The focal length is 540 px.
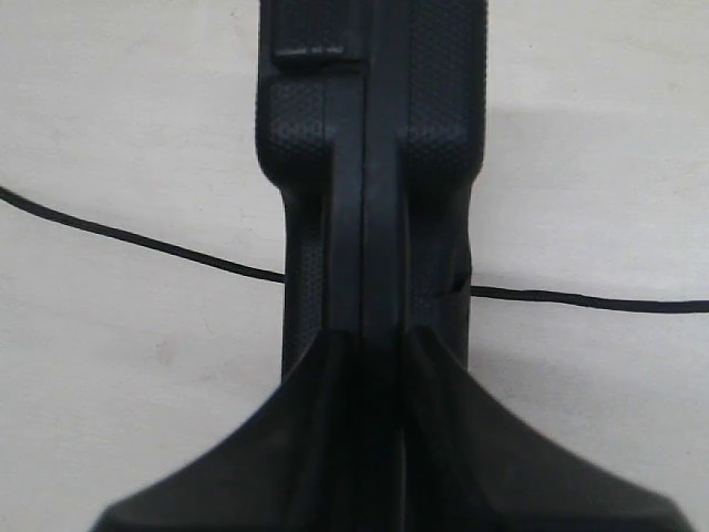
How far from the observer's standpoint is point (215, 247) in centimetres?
33.5

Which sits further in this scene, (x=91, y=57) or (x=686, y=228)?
(x=91, y=57)

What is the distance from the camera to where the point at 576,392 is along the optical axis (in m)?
0.299

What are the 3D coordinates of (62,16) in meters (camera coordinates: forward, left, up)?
(0.357, 0.188, 0.147)

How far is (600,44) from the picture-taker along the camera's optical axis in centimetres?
30.2

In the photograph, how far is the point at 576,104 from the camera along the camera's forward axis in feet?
0.995

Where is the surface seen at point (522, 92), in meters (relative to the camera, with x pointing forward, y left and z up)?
(0.308, -0.095, 0.084)

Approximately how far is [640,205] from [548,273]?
0.197ft

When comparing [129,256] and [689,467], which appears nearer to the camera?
[689,467]

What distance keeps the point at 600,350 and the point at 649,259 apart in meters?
0.055

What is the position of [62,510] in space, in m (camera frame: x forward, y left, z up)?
(0.346, 0.183, -0.168)

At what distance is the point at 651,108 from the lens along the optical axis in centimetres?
29.8

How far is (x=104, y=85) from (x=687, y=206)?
0.350 meters

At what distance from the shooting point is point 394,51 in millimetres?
115

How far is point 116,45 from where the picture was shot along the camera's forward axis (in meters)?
0.350

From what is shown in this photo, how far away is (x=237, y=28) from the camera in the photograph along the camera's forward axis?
337mm

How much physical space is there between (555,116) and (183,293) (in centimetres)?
24.1

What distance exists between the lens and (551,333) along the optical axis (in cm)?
30.1

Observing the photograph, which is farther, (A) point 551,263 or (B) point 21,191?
(B) point 21,191

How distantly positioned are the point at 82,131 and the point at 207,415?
0.643 feet

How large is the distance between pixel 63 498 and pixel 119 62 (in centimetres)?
27.7
